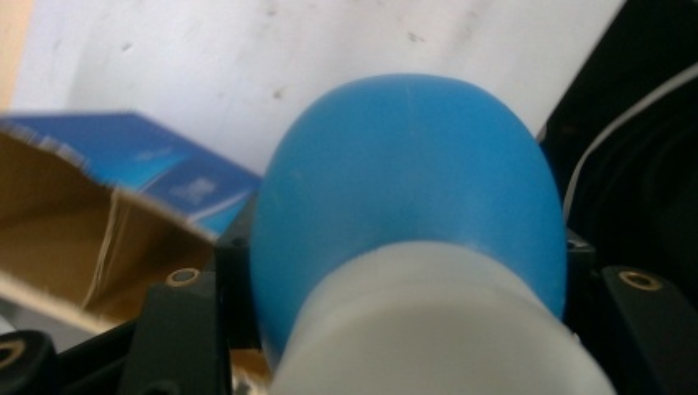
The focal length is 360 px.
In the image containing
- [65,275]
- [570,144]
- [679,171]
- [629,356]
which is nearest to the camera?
[629,356]

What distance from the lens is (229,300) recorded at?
0.090 m

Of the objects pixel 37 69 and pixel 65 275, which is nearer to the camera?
pixel 65 275

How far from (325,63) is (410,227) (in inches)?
12.03

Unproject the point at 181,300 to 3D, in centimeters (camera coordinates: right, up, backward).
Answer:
(-3.5, -2.2, -7.5)

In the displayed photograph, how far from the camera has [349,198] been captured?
8.1cm

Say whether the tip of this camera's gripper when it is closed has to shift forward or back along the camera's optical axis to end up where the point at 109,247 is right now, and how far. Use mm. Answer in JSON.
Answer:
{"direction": "forward", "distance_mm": 120}

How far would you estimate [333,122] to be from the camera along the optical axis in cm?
9.0

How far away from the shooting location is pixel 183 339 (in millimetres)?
65

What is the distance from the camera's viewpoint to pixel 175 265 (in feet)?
1.069

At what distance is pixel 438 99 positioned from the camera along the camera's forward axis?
8.9 cm

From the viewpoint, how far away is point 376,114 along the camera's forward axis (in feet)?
0.287

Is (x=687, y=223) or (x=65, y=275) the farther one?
(x=687, y=223)

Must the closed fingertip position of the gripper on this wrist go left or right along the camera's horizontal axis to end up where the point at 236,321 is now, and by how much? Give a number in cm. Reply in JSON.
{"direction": "left", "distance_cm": 3.9}

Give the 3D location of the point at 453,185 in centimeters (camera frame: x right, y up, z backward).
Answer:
(2.4, 0.3, -7.9)

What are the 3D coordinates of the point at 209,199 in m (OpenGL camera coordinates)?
(-0.103, -0.002, -0.267)

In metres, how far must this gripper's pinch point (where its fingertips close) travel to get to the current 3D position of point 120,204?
0.190

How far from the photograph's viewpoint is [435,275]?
0.204 feet

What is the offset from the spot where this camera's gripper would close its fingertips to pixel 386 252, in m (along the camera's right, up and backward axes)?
(-0.003, -0.004, 0.041)

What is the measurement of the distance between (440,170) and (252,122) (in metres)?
0.314

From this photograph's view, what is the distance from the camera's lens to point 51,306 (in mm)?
234

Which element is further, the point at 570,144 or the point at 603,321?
the point at 570,144

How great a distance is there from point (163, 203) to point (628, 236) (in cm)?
46.9

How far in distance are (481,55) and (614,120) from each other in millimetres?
236

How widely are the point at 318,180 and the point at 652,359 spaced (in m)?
0.072

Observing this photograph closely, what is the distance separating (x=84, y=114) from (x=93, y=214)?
0.320 ft

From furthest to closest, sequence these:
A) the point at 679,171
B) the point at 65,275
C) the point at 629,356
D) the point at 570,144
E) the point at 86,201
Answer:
1. the point at 570,144
2. the point at 679,171
3. the point at 86,201
4. the point at 65,275
5. the point at 629,356
